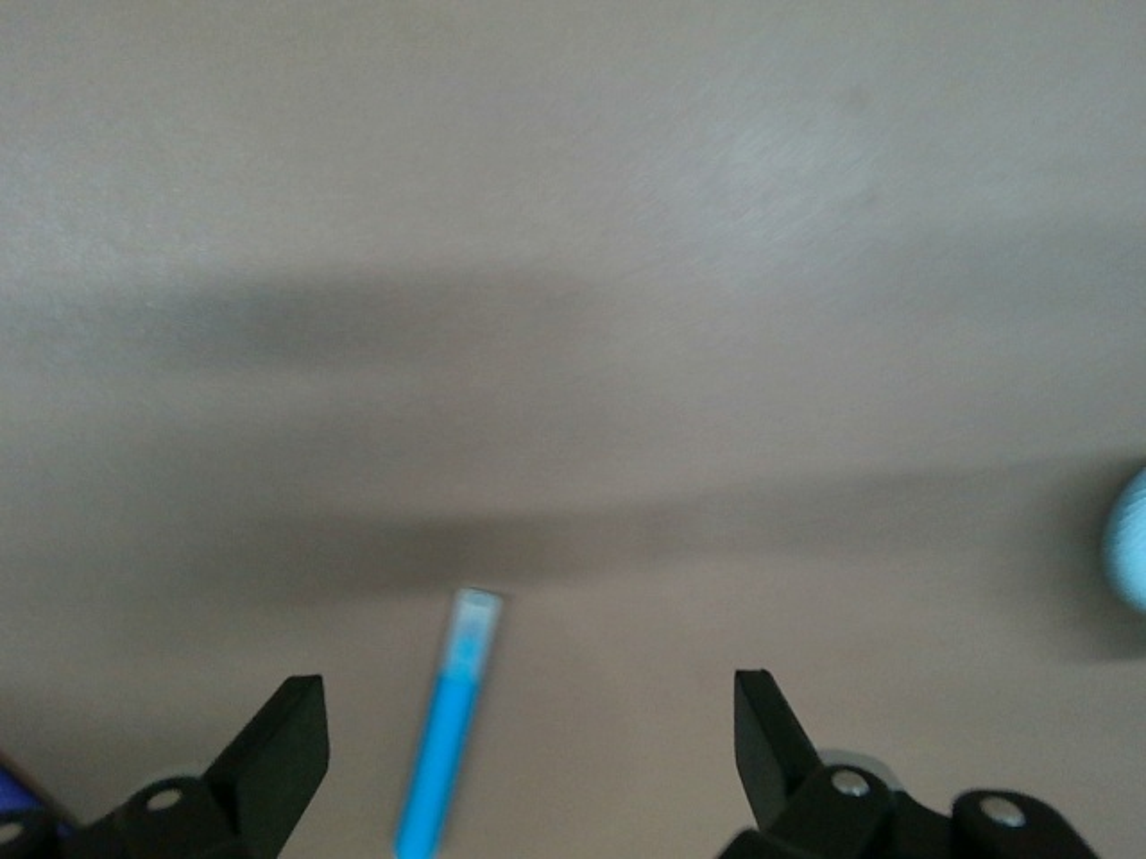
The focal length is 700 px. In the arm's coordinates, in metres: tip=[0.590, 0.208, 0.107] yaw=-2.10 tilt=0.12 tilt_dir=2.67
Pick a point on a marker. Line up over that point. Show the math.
Marker: at (450, 752)
Where the gripper would land: (544, 520)
Error right in the image ≈ -0.039 m
Error up in the image ≈ -0.094 m
Image right, in the arm's axes = (cos(yaw), sin(yaw)) = (cos(-2.10), sin(-2.10)) = (-0.505, -0.863)
Image up, in the arm's axes = (-sin(yaw), cos(yaw)) = (0.863, -0.505)
Move = error right × image right + error up × image up = -0.039 × (-0.505, -0.863) + (-0.094) × (0.863, -0.505) = (-0.061, 0.081) m
Goal = tip + move = (0.590, 0.208) + (-0.061, 0.081) = (0.529, 0.289) m
Distance to move = √((-0.061)² + 0.081²) = 0.101 m
Already lined up (within 0.02 m)? 0.101 ≥ 0.02, so no
